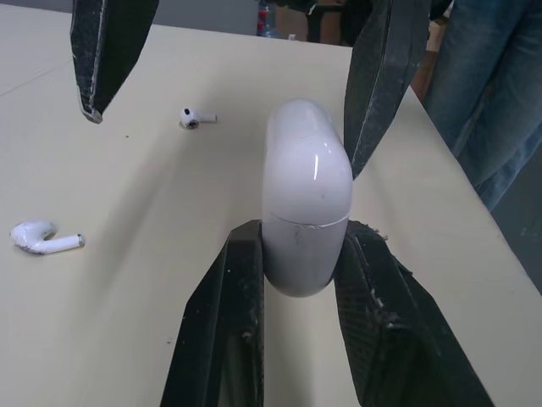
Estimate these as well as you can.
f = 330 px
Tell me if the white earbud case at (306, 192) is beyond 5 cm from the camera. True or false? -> true
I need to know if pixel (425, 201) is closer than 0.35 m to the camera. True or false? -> true
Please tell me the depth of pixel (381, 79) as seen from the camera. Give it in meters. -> around 0.082 m
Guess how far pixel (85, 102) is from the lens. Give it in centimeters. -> around 8.7 cm
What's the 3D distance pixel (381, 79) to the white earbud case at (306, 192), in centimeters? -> around 3.8 cm
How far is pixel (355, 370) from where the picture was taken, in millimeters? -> around 70 mm
